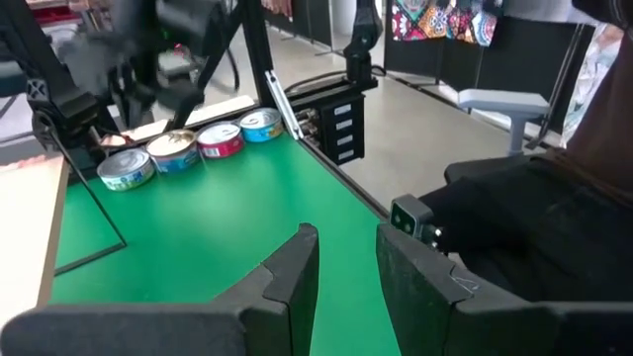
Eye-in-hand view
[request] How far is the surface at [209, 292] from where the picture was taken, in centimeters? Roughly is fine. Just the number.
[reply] 36
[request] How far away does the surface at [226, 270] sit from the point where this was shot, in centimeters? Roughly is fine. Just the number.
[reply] 39
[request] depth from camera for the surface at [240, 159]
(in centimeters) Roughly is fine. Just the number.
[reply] 58
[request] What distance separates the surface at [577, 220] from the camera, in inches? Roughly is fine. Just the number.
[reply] 21
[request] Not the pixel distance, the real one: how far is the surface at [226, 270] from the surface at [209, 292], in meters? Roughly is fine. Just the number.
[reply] 0.03
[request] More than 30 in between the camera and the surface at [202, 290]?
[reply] No.
